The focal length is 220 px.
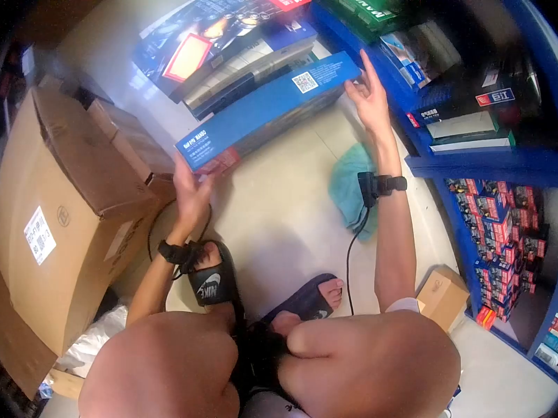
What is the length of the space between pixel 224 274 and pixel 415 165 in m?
0.605

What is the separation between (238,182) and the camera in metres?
0.508

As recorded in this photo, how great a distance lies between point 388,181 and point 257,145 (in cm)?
29.1

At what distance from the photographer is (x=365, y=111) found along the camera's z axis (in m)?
0.334

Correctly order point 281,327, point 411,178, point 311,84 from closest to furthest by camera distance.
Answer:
point 311,84 → point 281,327 → point 411,178

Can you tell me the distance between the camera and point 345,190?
0.492 m

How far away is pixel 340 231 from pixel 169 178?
0.436 m

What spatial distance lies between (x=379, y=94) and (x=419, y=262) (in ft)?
1.773

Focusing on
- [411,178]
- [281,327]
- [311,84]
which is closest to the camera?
[311,84]

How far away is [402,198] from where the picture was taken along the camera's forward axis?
0.326 meters

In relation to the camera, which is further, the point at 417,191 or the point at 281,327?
the point at 417,191

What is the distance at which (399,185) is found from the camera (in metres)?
0.328

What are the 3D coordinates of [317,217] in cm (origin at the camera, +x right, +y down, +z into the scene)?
(9.9, 2.2, 54.6)

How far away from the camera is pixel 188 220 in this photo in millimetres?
374

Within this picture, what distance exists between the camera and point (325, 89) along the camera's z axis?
33.9 centimetres

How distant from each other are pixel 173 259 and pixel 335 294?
411mm

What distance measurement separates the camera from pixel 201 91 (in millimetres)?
254

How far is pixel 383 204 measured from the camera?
0.345 meters

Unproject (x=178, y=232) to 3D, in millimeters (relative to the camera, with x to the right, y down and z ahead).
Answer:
(-186, 42, 366)

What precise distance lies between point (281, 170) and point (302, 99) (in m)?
0.215

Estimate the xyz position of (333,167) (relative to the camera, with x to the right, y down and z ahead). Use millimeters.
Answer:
(134, -103, 514)

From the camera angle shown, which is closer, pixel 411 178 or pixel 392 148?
pixel 392 148
